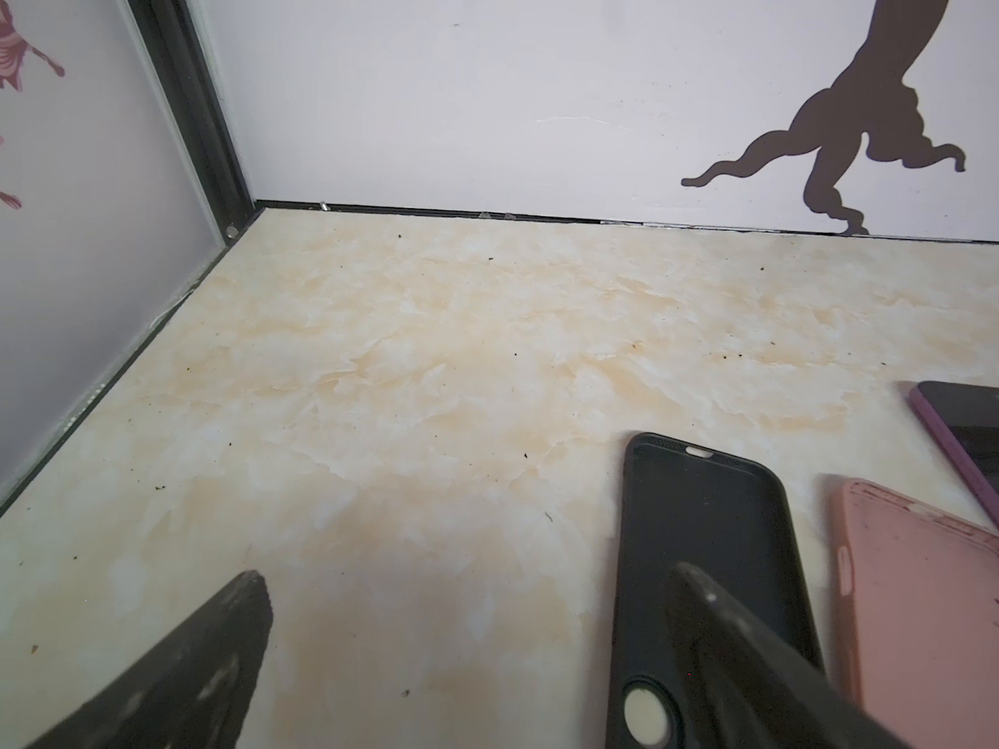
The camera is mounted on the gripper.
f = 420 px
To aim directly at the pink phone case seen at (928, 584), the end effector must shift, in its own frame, down.
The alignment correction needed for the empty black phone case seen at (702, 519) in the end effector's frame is 5 inches to the right and 3 inches down.
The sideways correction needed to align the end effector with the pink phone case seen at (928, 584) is 8 inches to the right.
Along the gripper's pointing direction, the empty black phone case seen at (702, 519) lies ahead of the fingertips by 3 inches.
